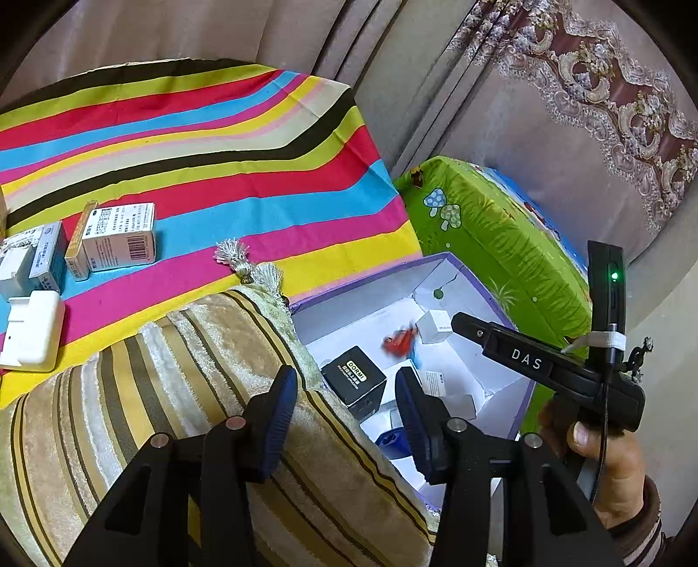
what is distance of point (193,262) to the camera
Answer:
It's about 211 millimeters away.
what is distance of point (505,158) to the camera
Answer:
It's about 831 millimeters away.
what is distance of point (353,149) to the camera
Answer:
It's about 388 millimeters away.
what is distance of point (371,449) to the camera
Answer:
It's about 132 millimeters away.
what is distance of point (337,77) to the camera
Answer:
It's about 544 millimeters away.
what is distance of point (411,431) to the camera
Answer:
It's about 83 millimeters away.
